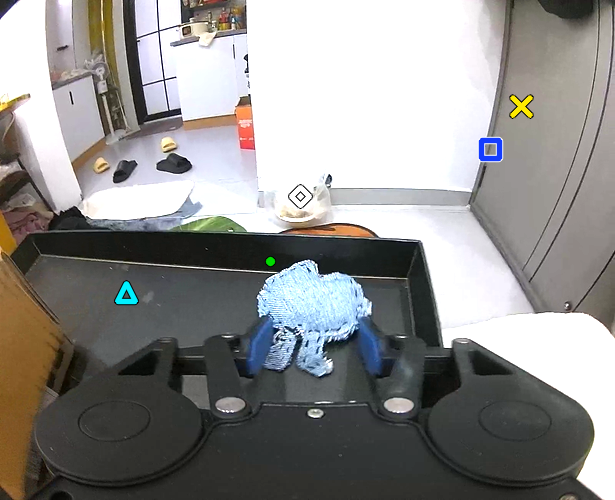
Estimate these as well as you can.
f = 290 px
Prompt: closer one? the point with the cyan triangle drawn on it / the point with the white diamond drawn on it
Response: The point with the cyan triangle drawn on it.

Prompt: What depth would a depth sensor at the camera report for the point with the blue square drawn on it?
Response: About 0.949 m.

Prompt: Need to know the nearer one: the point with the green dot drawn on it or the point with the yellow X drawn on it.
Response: The point with the green dot drawn on it.

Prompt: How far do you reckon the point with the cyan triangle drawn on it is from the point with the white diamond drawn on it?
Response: About 0.788 m.

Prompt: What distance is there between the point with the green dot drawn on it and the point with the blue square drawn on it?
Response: About 1.140 m.

